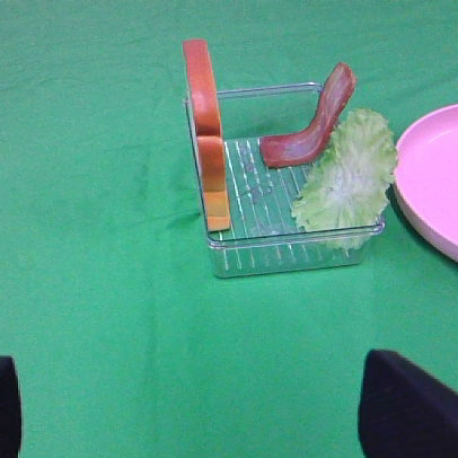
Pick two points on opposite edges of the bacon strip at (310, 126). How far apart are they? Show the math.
Physical size ≈ 10.4 cm
Edges: (270, 166), (355, 82)
Size in pixels = √((355 - 270)² + (166 - 82)²) = 120 px
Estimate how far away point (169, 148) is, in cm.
55.3
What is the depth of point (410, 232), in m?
0.47
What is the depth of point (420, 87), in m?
0.60
